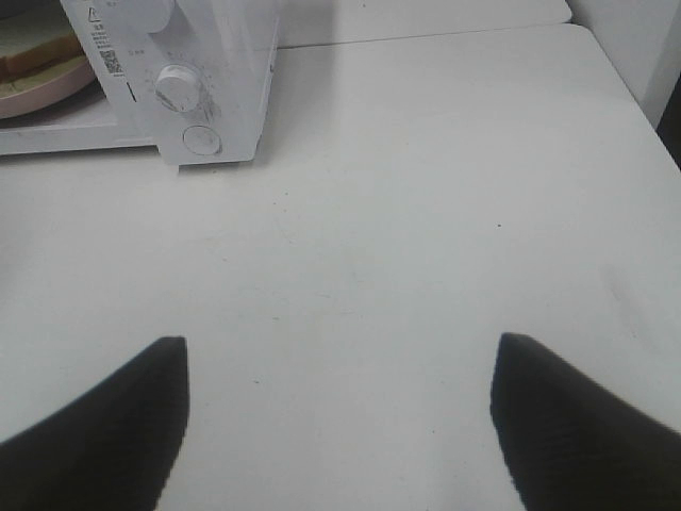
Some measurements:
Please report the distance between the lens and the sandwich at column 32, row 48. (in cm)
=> 55.9 centimetres
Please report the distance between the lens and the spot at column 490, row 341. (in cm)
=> 39.6 centimetres
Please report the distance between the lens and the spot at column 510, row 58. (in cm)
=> 64.3 centimetres
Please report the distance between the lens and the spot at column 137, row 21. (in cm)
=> 41.2 centimetres
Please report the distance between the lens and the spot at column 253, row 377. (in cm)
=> 39.4 centimetres
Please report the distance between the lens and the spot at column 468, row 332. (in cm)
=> 40.2 centimetres
